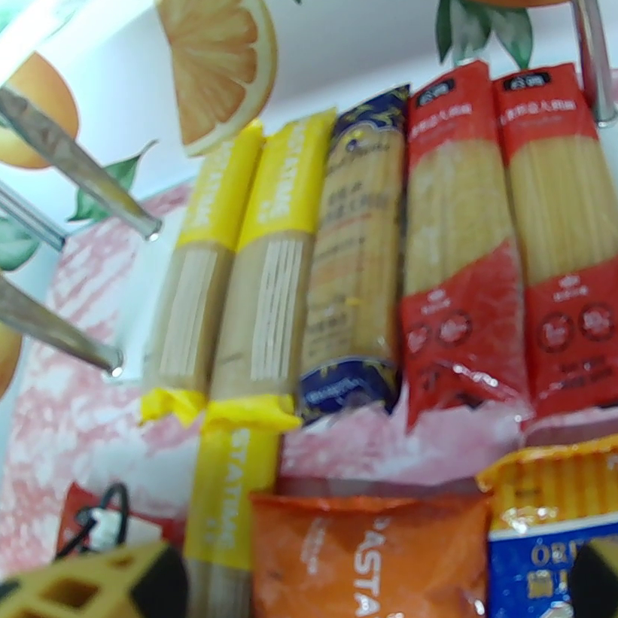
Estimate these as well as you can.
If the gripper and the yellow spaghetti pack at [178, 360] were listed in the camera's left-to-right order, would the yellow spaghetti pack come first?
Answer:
Yes
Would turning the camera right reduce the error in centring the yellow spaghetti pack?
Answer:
No
